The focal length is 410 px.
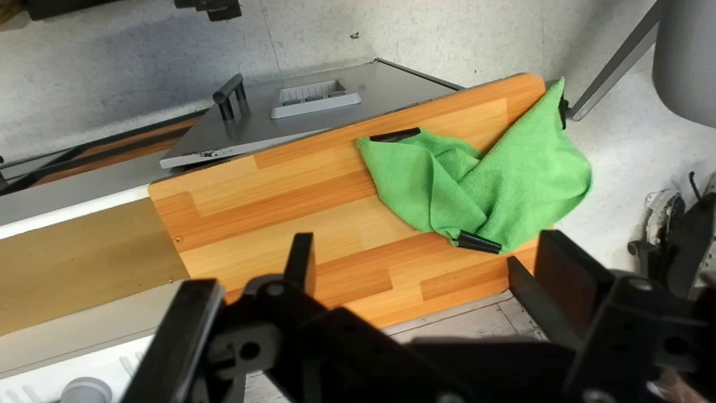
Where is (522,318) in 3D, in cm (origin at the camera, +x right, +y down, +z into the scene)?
(18.5, 13.1, 46.6)

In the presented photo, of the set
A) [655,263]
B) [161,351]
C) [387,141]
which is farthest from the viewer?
[655,263]

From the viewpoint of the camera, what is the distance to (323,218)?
440 millimetres

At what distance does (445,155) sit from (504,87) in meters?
0.088

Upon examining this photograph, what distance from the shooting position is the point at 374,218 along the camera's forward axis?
0.448 m

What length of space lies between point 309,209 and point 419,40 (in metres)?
0.666

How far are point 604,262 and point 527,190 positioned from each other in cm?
103.3

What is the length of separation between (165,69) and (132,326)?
2.014 ft

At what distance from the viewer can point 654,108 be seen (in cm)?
108.6

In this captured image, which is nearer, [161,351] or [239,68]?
[161,351]

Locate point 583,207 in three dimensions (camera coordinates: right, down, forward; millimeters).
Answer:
(649, 14, 1191)

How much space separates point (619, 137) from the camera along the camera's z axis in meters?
1.106

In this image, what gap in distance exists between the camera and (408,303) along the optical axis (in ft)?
1.640

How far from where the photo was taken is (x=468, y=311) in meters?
0.496

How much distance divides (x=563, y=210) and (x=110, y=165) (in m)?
0.521

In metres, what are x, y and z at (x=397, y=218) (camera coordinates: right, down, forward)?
(0.043, 0.017, 0.453)

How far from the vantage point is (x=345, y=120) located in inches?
16.90

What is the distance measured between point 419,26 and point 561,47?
0.370 meters

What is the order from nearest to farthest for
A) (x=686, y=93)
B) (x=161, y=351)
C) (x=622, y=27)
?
1. (x=161, y=351)
2. (x=686, y=93)
3. (x=622, y=27)

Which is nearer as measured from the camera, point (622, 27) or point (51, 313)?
point (51, 313)

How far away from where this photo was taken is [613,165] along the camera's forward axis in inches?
44.92

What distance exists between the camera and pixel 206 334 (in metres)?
0.095
